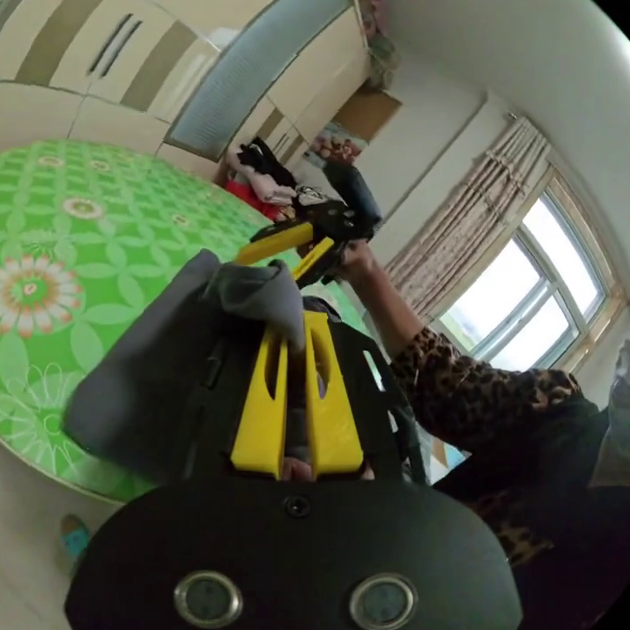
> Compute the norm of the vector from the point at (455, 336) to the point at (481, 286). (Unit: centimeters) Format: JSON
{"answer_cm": 65.9}
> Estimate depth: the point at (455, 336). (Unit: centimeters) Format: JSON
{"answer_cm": 272.9}
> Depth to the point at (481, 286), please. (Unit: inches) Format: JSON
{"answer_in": 100.3}
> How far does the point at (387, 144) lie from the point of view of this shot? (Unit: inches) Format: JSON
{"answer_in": 86.5}
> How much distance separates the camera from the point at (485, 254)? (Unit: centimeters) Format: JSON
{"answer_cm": 211.7}
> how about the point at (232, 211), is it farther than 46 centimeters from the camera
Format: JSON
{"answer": true}
